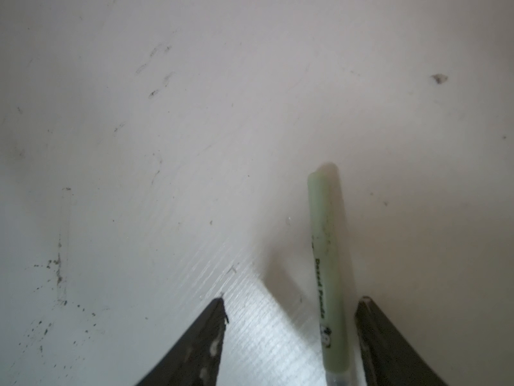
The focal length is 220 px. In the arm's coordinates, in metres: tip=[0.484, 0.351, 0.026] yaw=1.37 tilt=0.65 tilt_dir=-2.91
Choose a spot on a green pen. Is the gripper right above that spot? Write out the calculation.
Green pen: pixel (328, 251)
Going straight down, the gripper lands at: (298, 298)
Error right in the picture ≈ 0.017 m
Error up in the picture ≈ 0.024 m
Picture right, in the arm's axes = (cos(yaw), sin(yaw)) = (cos(1.37), sin(1.37)) = (0.199, 0.980)
Picture up, in the arm's axes = (-sin(yaw), cos(yaw)) = (-0.980, 0.199)
Move = error right × picture right + error up × picture up = 0.017 × (0.199, 0.980) + 0.024 × (-0.980, 0.199) = (-0.020, 0.021) m
Goal = tip + move = (0.484, 0.351) + (-0.020, 0.021) = (0.464, 0.372) m
Distance to move = √((-0.020)² + 0.021²) = 0.029 m
Lined up (within 0.02 m)? 0.029 ≥ 0.02, so no
